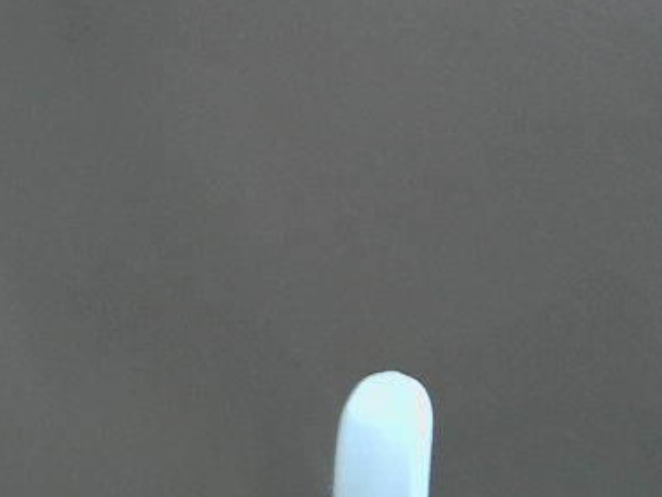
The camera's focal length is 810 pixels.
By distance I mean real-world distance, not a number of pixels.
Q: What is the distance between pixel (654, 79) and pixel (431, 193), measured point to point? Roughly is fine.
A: 0.07 meters
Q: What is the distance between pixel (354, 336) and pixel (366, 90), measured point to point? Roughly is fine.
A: 0.08 meters
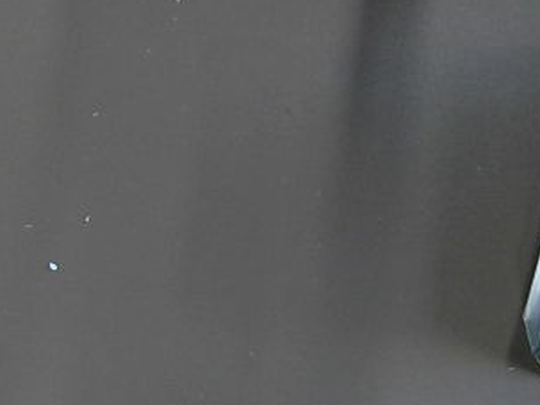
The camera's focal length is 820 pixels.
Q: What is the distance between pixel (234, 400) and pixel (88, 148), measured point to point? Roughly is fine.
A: 0.12 meters
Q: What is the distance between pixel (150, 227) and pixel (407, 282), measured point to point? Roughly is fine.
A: 0.10 meters
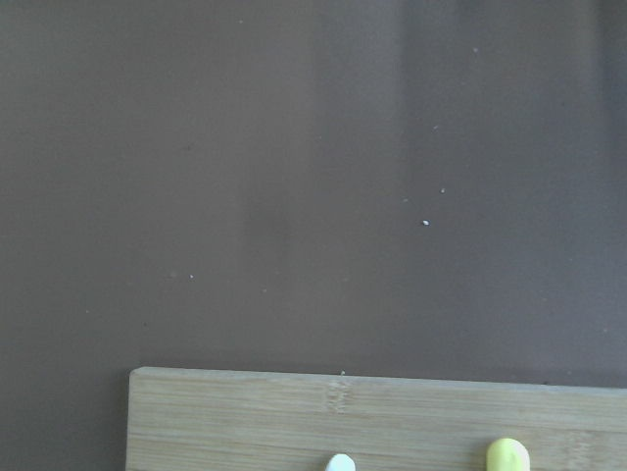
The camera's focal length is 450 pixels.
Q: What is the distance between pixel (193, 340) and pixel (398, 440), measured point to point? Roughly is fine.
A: 0.15 meters
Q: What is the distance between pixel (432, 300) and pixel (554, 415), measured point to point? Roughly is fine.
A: 0.09 meters
